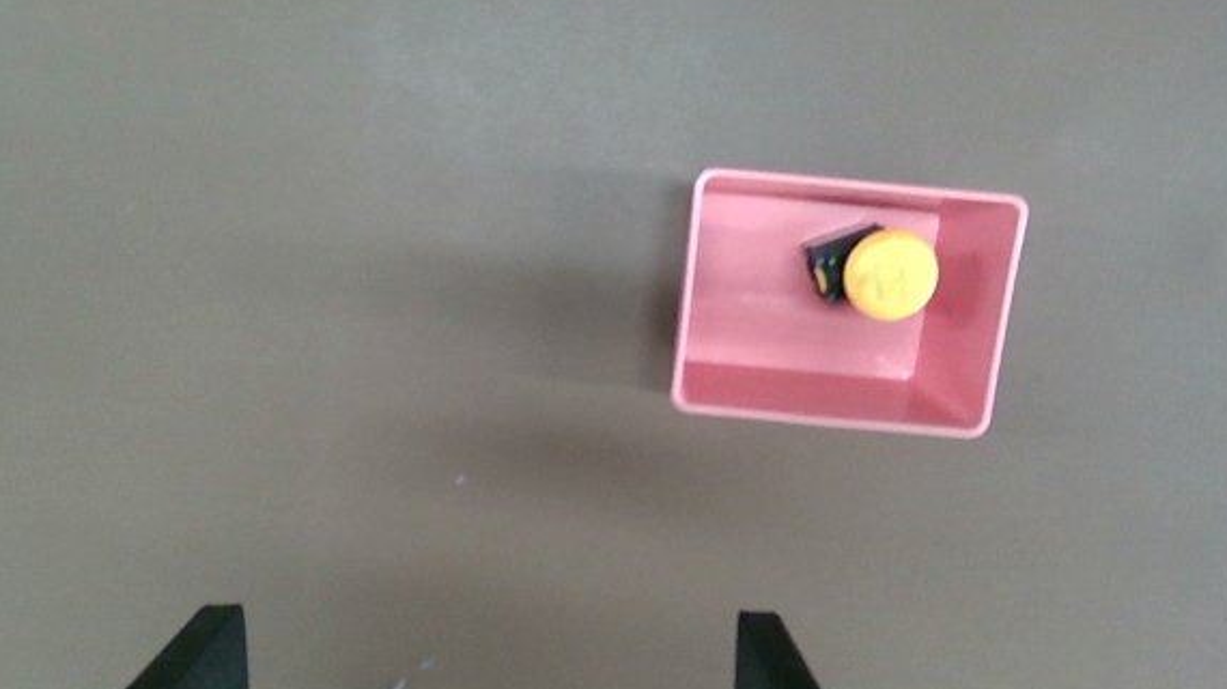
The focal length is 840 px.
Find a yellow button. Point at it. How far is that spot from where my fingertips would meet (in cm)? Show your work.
Where the fingertips would meet: pixel (499, 631), depth ≈ 16.4 cm
Yellow button: pixel (890, 270), depth ≈ 35.2 cm
Ahead = object depth - fingertip depth = 35.2 - 16.4 = 18.8 cm
Right of the fingertips ≈ 15.3 cm
Down from the fingertips ≈ -8.4 cm
Total distance = √(ahead² + right² + down²) = √(18.8² + 15.3² + (-8.4)²) = 25.7 cm
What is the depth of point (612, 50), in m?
0.42
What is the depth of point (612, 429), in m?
0.46
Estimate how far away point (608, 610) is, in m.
0.47
